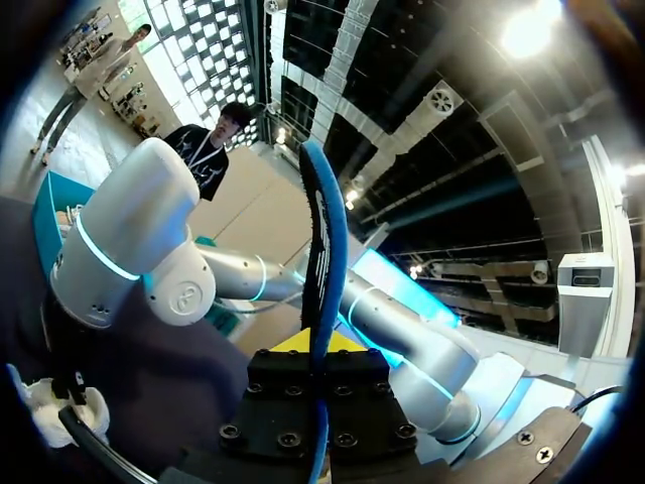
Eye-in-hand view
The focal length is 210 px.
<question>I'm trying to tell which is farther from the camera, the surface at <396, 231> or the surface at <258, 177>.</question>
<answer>the surface at <396, 231></answer>
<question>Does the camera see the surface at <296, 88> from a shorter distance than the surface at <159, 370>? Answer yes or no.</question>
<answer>no</answer>
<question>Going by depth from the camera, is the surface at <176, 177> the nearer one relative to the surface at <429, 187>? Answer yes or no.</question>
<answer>yes</answer>
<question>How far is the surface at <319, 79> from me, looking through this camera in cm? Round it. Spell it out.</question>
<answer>four hundred forty-five centimetres</answer>
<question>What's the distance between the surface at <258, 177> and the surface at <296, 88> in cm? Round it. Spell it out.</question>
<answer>five hundred sixteen centimetres</answer>
